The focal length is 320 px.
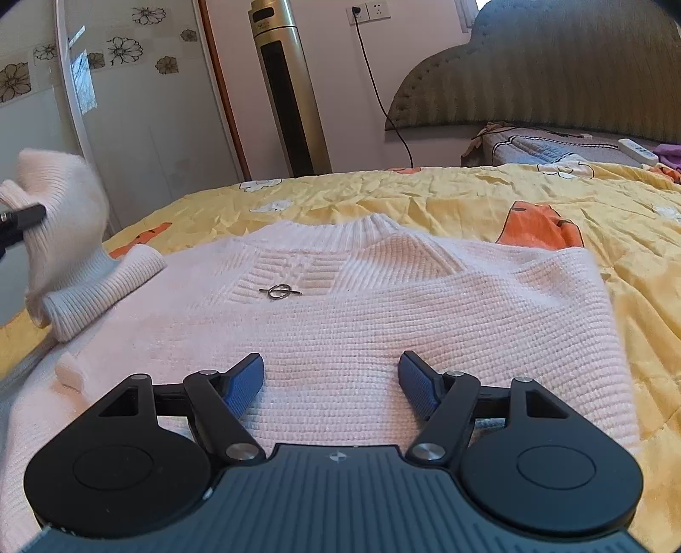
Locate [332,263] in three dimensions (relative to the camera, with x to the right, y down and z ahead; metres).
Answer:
(-0.004, -0.019, 0.262)

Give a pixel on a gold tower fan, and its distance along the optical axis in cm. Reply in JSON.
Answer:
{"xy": [289, 98], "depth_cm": 77.9}

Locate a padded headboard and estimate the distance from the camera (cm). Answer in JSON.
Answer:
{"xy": [553, 81], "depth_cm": 78.0}

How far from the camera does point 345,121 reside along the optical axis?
1.177 m

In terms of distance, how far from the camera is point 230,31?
1.050m

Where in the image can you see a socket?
(373, 9)

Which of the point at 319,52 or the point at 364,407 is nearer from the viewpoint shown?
the point at 364,407

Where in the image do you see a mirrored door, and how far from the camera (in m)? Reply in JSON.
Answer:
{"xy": [127, 106], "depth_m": 0.806}

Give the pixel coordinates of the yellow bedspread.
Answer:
(531, 199)

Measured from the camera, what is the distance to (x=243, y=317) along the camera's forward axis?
22.7 centimetres

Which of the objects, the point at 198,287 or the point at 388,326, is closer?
the point at 388,326

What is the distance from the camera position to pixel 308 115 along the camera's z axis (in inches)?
32.08

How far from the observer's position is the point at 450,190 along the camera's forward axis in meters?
0.378

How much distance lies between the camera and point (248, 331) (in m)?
0.212

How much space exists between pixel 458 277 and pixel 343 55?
4.038ft

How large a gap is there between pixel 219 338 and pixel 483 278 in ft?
0.592

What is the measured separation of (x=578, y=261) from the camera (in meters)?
0.158

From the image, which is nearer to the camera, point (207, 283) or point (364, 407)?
point (364, 407)

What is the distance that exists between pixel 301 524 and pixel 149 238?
553 millimetres

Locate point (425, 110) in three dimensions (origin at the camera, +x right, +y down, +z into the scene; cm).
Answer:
(33.8, -67.4, 105.0)

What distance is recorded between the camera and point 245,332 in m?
0.213

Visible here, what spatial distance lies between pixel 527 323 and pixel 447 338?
45 millimetres

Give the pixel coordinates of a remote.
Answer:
(639, 151)
